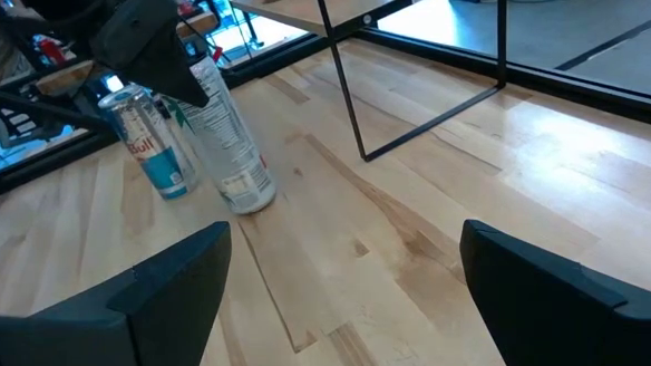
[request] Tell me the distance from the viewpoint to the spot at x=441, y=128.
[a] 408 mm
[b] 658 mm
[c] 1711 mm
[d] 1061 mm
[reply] a
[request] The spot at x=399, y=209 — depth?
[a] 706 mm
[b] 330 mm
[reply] b
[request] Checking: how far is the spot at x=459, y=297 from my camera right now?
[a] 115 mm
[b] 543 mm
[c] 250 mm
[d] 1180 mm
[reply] c
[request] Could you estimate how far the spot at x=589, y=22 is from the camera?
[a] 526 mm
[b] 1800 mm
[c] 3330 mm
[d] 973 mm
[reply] b
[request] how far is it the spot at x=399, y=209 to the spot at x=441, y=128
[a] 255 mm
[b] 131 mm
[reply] b
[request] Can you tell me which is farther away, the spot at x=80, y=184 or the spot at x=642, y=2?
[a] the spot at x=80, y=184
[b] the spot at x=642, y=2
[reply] b
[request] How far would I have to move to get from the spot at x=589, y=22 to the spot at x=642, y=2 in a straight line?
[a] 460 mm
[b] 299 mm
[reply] b
